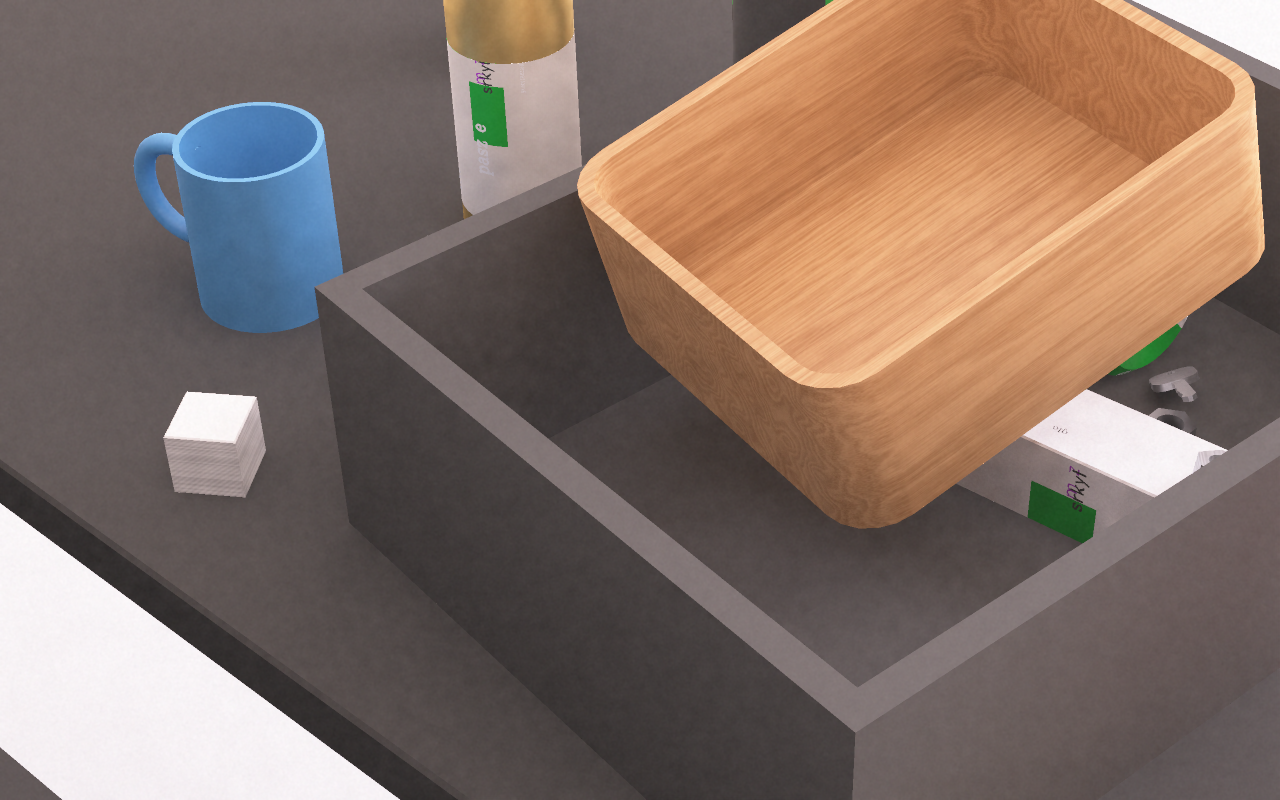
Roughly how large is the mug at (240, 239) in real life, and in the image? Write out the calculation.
Real span ~ 10.5 cm
Endpoints: (222, 107), (254, 332)
Span in the image = sqrt((254 - 222)**2 + (332 - 107)**2) = 227 px
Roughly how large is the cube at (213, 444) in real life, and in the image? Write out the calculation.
Real span ~ 4.2 cm
Endpoints: (210, 494), (218, 394)
Span in the image = sqrt((218 - 210)**2 + (494 - 394)**2) = 100 px
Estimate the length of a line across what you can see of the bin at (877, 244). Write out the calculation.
Real span ~ 22.9 cm
Endpoints: (683, 385), (1175, 30)
Span in the image = sqrt((1175 - 683)**2 + (385 - 30)**2) = 607 px
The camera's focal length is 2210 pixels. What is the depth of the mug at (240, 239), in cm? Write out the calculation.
Distance from the camera = focal length * real span / span in the image = 2210 * 10.5 / 227 = 102.2 cm
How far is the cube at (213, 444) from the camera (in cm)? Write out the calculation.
Distance from the camera = focal length * real span / span in the image = 2210 * 4.2 / 100 = 92.8 cm
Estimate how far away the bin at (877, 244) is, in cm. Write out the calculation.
Distance from the camera = focal length * real span / span in the image = 2210 * 22.9 / 607 = 83.4 cm
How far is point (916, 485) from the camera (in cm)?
79.2
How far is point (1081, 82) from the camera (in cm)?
89.5
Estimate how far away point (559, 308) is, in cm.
91.5
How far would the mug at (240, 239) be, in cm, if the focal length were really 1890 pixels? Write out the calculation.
Distance from the camera = focal length * real span / span in the image = 1890 * 10.5 / 227 = 87.4 cm
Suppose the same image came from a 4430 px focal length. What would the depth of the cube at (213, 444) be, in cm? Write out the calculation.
Distance from the camera = focal length * real span / span in the image = 4430 * 4.2 / 100 = 186.1 cm
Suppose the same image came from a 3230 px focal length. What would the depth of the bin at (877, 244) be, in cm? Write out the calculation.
Distance from the camera = focal length * real span / span in the image = 3230 * 22.9 / 607 = 121.9 cm
